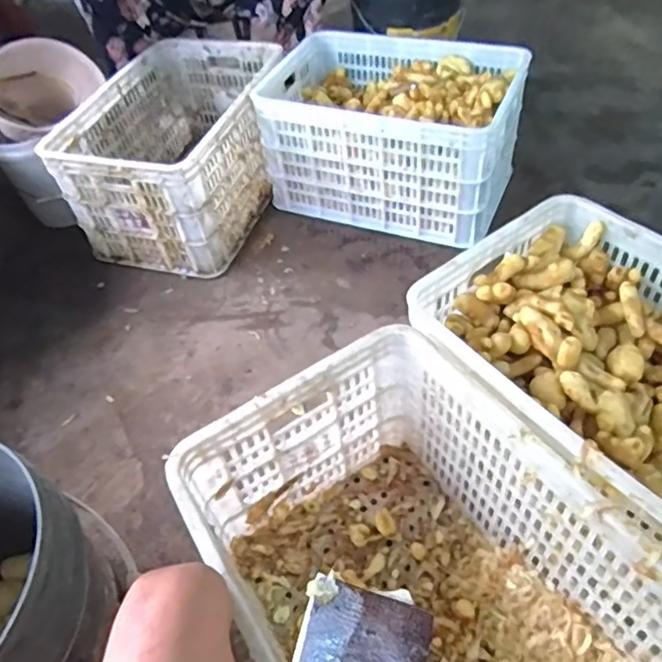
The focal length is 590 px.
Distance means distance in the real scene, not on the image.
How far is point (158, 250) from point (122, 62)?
1.729ft

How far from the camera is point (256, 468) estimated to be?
778 mm

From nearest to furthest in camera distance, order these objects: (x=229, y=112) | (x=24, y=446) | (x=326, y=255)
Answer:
(x=24, y=446) < (x=229, y=112) < (x=326, y=255)

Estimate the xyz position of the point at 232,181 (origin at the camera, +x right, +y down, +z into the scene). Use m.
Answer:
(-0.219, -0.331, 1.295)

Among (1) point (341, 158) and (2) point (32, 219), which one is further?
(2) point (32, 219)

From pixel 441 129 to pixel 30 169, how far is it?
0.92 meters

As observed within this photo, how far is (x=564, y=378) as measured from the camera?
75.8 centimetres

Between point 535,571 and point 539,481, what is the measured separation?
0.17 metres

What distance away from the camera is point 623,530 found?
1.872 ft

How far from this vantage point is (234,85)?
1.54m

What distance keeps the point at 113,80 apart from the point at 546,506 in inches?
51.13

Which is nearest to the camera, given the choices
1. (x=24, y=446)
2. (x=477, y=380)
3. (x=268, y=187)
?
(x=477, y=380)

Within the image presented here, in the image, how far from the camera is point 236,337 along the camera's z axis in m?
1.17

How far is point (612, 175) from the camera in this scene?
1432 mm

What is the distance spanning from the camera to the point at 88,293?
4.354 ft

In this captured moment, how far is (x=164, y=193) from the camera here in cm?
115.8

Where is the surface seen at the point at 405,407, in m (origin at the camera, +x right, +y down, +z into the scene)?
(0.113, 0.117, 0.888)

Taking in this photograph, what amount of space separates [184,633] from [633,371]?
0.63m

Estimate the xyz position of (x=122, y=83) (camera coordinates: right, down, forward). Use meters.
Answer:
(-0.499, -0.593, 1.404)

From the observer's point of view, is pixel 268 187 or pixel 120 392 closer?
pixel 120 392

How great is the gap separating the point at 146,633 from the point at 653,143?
1670 mm

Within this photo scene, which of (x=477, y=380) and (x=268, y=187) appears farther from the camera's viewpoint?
(x=268, y=187)

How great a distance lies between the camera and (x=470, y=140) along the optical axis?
43.72 inches
